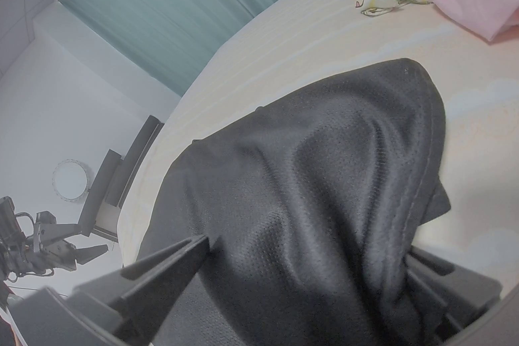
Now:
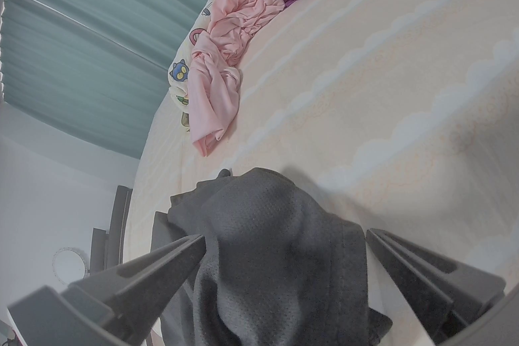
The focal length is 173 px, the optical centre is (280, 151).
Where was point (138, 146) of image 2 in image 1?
[185, 84]
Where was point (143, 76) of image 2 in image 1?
[219, 10]
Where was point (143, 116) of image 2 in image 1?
[203, 53]
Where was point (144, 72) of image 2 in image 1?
[222, 6]
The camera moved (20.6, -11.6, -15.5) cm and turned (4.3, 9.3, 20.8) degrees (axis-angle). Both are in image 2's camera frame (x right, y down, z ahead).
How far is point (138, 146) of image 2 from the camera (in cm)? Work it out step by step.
Match in image 1: (185, 84)
Lens distortion: too large to triangulate
Depth ≈ 198.1 cm
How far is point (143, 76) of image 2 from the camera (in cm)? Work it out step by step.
Match in image 1: (219, 10)
Lens distortion: too large to triangulate
Depth ≈ 130.5 cm
